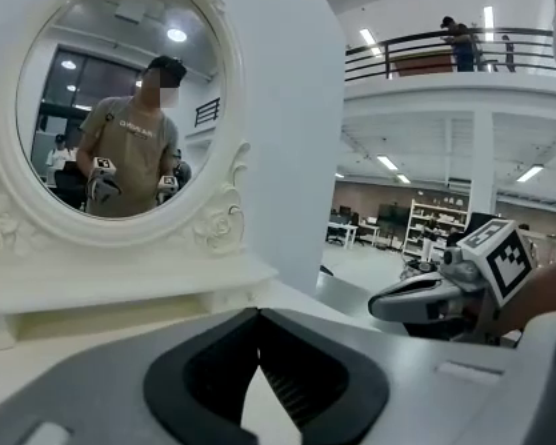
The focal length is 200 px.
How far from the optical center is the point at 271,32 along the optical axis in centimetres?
50.5

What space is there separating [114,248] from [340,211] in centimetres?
582.7

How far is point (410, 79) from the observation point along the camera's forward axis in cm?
211.2

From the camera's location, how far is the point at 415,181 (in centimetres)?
539.8

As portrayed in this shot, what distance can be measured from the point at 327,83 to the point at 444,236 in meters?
6.257

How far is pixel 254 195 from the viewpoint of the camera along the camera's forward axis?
0.595 m

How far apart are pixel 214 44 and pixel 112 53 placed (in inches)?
10.31

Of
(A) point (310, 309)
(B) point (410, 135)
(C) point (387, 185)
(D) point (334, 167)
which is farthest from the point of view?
(C) point (387, 185)

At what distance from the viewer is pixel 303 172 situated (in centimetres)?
77.6

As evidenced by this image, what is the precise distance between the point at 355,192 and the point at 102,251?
592.9cm

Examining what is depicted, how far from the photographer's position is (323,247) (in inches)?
41.22

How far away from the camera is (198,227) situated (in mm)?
474

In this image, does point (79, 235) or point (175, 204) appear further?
point (175, 204)

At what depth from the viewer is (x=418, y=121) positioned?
255.3cm

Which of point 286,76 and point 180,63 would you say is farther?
point 286,76

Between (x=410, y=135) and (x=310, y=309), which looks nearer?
(x=310, y=309)

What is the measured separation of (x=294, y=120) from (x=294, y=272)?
61.8cm

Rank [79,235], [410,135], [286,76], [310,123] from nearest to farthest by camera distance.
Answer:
[79,235] → [286,76] → [310,123] → [410,135]

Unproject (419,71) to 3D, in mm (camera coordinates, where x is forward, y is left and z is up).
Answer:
(2212, -2146, 2176)

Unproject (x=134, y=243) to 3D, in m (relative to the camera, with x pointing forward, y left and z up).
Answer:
(0.355, 0.295, -0.046)

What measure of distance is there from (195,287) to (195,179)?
0.252 metres

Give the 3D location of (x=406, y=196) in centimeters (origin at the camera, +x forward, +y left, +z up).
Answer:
(543.9, -377.4, 72.2)

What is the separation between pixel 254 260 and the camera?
0.583m
